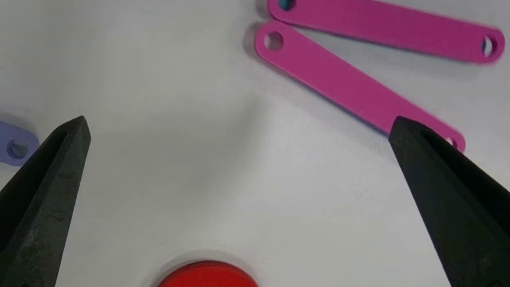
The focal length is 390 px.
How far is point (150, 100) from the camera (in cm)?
20.0
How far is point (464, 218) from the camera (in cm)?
8.5
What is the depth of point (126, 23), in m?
0.193
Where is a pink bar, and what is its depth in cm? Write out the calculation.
Position in the image: (332, 11)
Opposite edges: (381, 44), (390, 4)
Apparent size = √((390 − 381)² + (44 − 4)²) = 41 px
Real size ≈ 2.0 cm
Distance from the camera = focal length × real size / apparent size = 390 × 2.0 / 41 = 19.0 cm
